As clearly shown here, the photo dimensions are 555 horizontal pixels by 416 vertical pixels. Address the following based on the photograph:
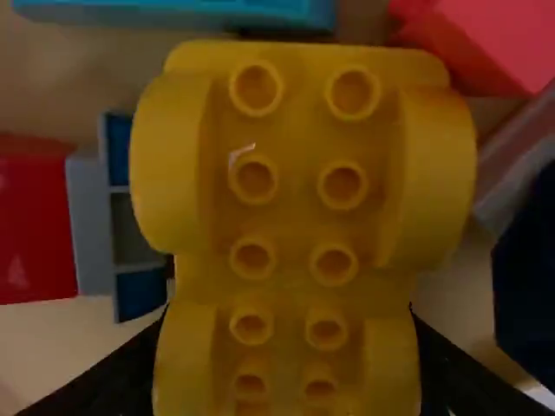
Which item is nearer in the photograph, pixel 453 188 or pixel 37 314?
pixel 453 188

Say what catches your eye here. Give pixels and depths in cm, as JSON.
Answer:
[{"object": "studded yellow plastic block", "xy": [295, 212], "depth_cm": 6.7}]

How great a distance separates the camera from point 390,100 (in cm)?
6.1

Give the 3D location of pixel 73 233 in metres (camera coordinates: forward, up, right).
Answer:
(0.073, -0.005, -0.046)

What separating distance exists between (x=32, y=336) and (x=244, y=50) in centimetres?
11.1

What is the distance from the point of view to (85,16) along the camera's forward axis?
6.9 cm

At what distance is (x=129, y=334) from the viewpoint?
4.14 inches

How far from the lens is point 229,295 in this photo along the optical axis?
0.073 m

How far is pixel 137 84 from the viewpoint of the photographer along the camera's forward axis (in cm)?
8.2

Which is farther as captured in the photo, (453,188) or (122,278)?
(122,278)

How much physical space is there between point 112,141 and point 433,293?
89mm

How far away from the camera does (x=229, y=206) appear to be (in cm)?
6.6

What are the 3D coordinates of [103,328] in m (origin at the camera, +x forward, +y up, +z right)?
(0.105, -0.037, -0.057)

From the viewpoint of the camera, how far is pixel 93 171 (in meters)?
0.070

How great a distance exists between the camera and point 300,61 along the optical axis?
0.062m

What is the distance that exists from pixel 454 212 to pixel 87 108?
0.087 meters

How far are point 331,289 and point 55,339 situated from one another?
9.5 centimetres

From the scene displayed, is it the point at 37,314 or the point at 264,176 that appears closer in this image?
the point at 264,176
